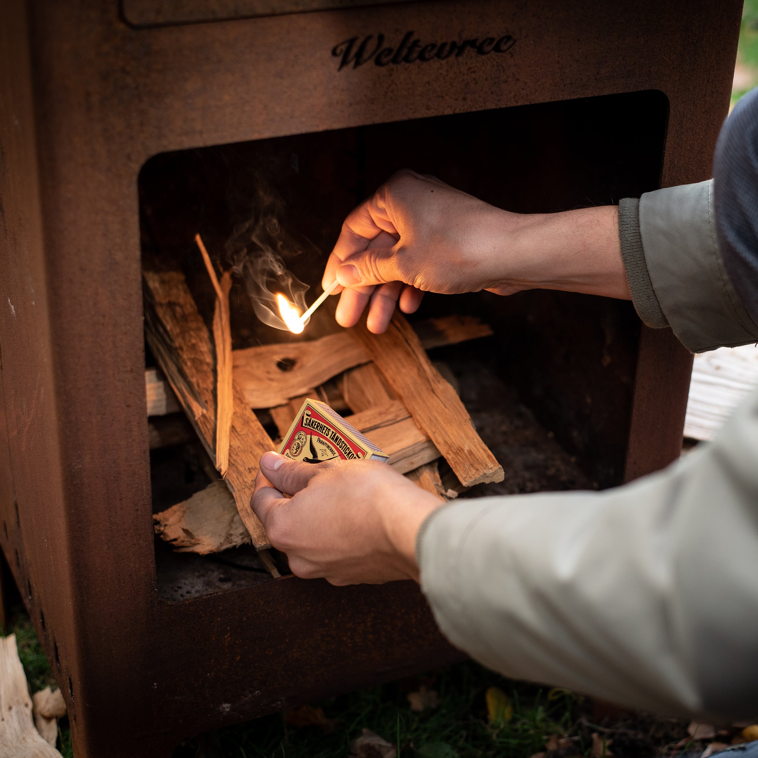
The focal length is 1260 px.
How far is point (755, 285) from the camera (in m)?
0.842
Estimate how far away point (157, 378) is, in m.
1.025
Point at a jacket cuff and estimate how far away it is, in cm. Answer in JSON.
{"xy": [638, 265], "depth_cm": 91.3}
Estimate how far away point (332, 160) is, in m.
1.097
